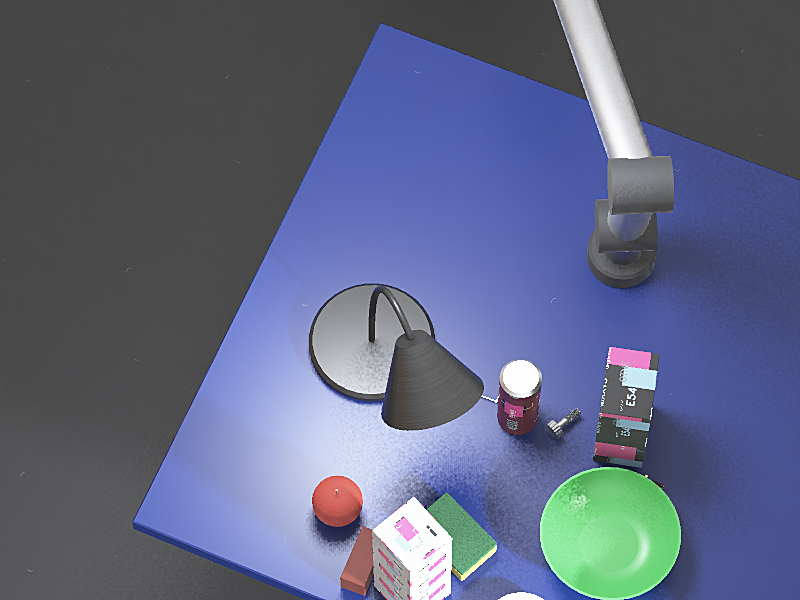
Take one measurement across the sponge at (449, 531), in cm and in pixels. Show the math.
Actual size ≈ 9.9 cm
Edges: (426, 509), (481, 563)
Size in pixels = √((481 − 426)² + (563 − 509)²) = 77 px
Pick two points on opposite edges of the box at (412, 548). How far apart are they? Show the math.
Actual size ≈ 9.7 cm
Edges: (373, 548), (451, 548)
Size in pixels = 451 − 373 = 78 px
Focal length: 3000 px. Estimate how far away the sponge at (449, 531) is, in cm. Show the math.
Distance = focal length × actual size ÷ size in pixels = 3000 × 9.9 ÷ 77 = 385.7 cm
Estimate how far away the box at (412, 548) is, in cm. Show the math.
Distance = focal length × actual size ÷ size in pixels = 3000 × 9.7 ÷ 78 = 373.1 cm
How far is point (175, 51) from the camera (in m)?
4.794
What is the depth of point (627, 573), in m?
3.777
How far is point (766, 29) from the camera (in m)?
4.806
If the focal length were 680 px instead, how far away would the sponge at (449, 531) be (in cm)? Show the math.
Distance = focal length × actual size ÷ size in pixels = 680 × 9.9 ÷ 77 = 87.4 cm
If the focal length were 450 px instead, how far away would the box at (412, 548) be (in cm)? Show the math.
Distance = focal length × actual size ÷ size in pixels = 450 × 9.7 ÷ 78 = 56.0 cm
